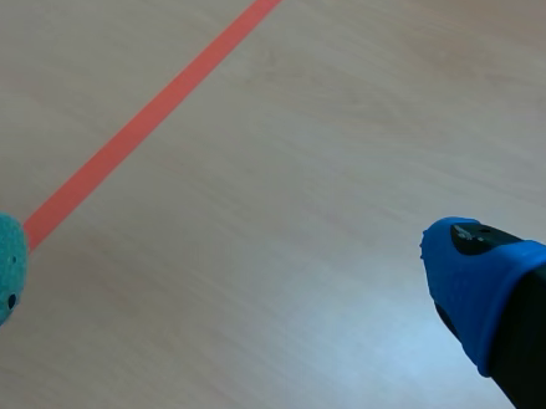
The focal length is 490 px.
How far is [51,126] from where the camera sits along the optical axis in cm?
37.0

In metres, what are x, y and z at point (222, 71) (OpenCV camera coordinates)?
(-0.044, -0.113, 0.419)

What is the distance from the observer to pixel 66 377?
0.275 meters

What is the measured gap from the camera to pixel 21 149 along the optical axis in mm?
355

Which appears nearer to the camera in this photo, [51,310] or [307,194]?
[51,310]

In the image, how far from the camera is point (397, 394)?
0.291m

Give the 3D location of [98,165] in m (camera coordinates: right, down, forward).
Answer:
(-0.127, -0.028, 0.355)

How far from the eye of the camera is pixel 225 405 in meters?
0.276

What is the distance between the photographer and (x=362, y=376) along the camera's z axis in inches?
11.60

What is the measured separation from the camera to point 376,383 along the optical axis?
0.960ft

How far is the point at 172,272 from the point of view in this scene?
0.317 metres

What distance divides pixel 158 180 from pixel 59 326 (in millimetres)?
120

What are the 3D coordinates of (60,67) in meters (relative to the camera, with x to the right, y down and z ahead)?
(-0.176, -0.113, 0.403)

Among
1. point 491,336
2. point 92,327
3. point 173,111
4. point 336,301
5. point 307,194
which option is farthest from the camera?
point 173,111

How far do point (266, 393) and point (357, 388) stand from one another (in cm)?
5.5

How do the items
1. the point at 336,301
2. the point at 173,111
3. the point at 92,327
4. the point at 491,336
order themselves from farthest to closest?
the point at 173,111
the point at 336,301
the point at 92,327
the point at 491,336

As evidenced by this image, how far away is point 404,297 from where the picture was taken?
325 millimetres

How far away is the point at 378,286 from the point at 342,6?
0.965 feet

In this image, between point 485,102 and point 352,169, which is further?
point 485,102

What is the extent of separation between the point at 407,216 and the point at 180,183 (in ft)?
0.550

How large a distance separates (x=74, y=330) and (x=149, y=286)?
0.052 metres

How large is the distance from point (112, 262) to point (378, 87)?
0.267 metres
